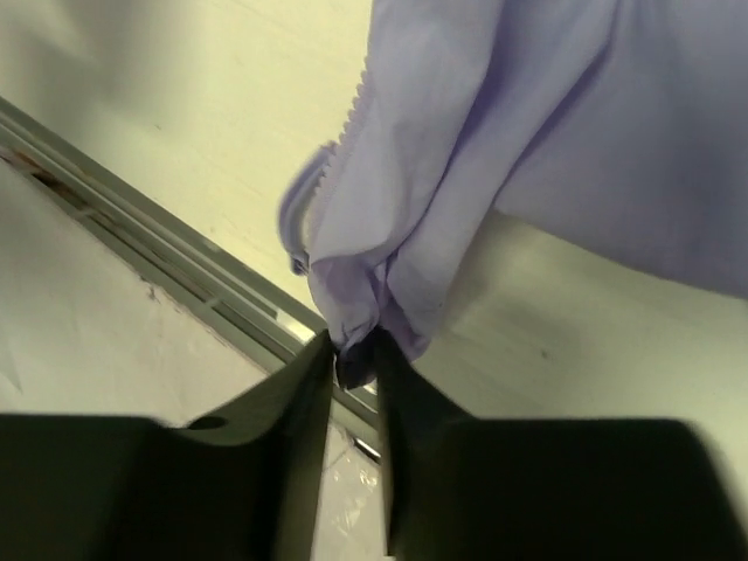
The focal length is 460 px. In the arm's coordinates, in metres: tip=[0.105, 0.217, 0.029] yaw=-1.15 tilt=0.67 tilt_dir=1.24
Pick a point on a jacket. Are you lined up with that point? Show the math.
Jacket: pixel (364, 298)
Going straight down, the gripper lands at: (382, 315)
Offset right in the picture ≈ 0.011 m (measured in the arm's xy plane; from this camera angle, the point appears left of the landing spot)
Offset up in the picture ≈ 0.022 m
Picture right, in the arm's axes = (cos(yaw), sin(yaw)) = (cos(-1.15), sin(-1.15)) = (0.408, -0.913)
Picture up, in the arm's axes = (-sin(yaw), cos(yaw)) = (0.913, 0.408)
Move = offset right * picture right + offset up * picture up = 0.011 * (0.408, -0.913) + 0.022 * (0.913, 0.408) = (0.025, -0.001) m
New position = tip + move = (0.105, 0.217) + (0.025, -0.001) = (0.130, 0.216) m
Distance to move = sqrt(0.025^2 + (-0.001)^2) = 0.025 m
Lined up (within 0.02 m)? 0.025 >= 0.02, so no
